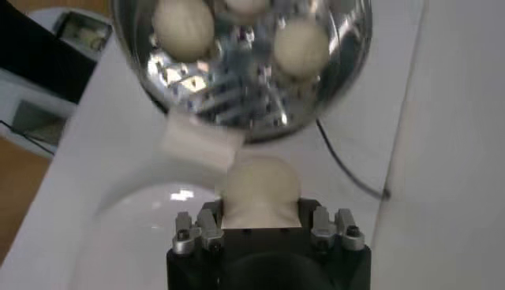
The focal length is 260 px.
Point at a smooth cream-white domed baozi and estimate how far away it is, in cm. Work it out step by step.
Location: (183, 19)
Opposite edges: (154, 31), (213, 31)
Size in pixels = 213 - 154 = 59 px
True size ≈ 7.4 cm
Depth = focal length · true size / size in pixels = 260 · 7.4 / 59 = 32.6 cm
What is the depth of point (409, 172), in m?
0.49
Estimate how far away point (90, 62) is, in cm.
91.2
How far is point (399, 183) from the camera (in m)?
0.52
